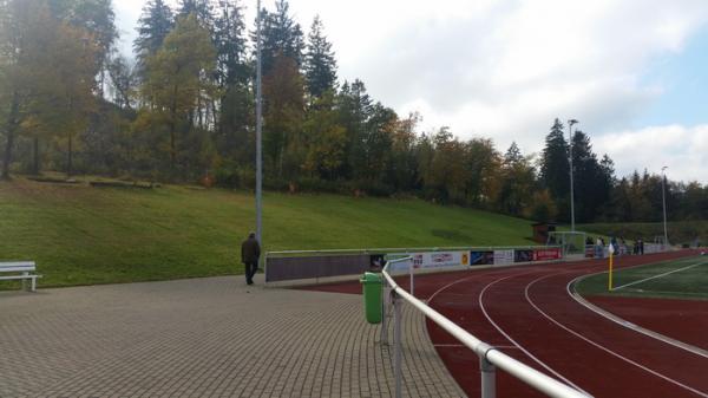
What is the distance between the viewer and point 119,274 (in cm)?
2161

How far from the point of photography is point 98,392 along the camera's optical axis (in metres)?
6.42

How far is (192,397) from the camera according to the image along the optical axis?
6.31 meters

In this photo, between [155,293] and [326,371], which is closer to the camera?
[326,371]

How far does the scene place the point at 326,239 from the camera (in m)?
37.9

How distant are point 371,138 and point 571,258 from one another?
3125 centimetres

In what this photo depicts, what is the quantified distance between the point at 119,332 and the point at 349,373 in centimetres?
523

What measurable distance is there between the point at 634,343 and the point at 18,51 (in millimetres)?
29723

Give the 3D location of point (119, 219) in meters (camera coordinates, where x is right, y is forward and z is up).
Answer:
(-12.59, 30.11, -1.08)

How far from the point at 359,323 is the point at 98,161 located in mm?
40807

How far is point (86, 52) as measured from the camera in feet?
107

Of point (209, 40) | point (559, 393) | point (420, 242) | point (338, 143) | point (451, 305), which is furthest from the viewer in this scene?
point (338, 143)

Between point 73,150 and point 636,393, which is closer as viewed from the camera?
point 636,393

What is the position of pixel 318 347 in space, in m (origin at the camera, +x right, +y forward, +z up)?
(-0.59, 9.15, -2.43)

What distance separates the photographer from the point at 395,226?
50.7 meters

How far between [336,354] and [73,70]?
1078 inches

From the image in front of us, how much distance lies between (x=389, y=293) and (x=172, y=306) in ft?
27.8

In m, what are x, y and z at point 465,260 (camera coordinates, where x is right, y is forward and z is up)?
(6.34, 31.86, -3.49)

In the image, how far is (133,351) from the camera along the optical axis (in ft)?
28.6

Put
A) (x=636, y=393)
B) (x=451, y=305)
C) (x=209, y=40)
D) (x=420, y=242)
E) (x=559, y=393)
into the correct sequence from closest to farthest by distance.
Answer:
1. (x=559, y=393)
2. (x=636, y=393)
3. (x=451, y=305)
4. (x=420, y=242)
5. (x=209, y=40)

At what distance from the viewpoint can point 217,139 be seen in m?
60.9

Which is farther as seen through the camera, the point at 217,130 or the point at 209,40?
the point at 217,130

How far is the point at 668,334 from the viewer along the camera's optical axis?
11883 millimetres
